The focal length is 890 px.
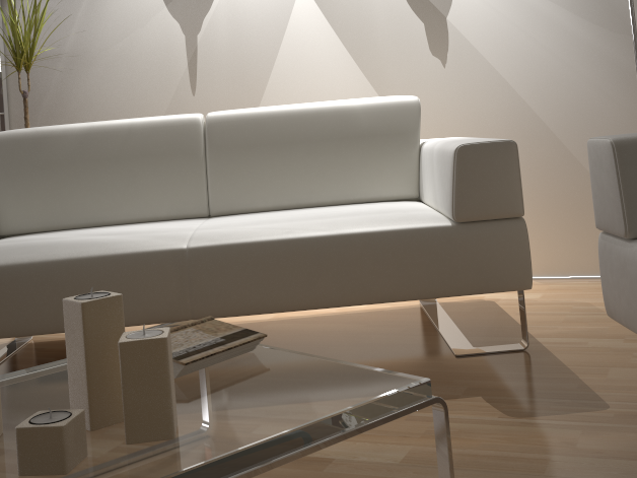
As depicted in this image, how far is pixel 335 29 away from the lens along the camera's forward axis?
3683 millimetres

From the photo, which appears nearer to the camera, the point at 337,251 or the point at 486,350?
the point at 337,251

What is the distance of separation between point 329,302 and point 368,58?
1592 mm

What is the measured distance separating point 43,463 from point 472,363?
147 cm

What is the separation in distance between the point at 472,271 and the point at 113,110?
242 centimetres

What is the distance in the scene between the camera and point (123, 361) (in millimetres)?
1243

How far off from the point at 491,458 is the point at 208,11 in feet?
8.84

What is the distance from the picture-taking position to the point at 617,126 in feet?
10.8

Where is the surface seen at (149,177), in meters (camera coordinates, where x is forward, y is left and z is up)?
(2.91, 0.55, 0.20)

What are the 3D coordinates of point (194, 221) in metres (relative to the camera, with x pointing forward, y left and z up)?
(2.76, 0.38, 0.06)

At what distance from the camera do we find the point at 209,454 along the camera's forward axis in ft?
3.92

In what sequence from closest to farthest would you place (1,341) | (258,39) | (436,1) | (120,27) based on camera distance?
(1,341), (436,1), (258,39), (120,27)

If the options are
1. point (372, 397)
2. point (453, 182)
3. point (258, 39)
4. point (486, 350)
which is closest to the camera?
point (372, 397)

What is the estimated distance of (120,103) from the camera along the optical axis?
418 centimetres

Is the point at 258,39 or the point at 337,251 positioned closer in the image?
the point at 337,251

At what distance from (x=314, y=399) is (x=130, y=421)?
11.0 inches

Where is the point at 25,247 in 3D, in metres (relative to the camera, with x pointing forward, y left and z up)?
(2.48, 0.80, -0.02)

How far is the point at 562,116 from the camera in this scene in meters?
3.36

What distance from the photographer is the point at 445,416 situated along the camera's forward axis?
1459mm

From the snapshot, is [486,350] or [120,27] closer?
[486,350]

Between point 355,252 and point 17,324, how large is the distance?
880 millimetres

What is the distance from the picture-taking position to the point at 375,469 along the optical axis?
1784 millimetres

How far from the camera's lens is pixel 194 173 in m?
2.91
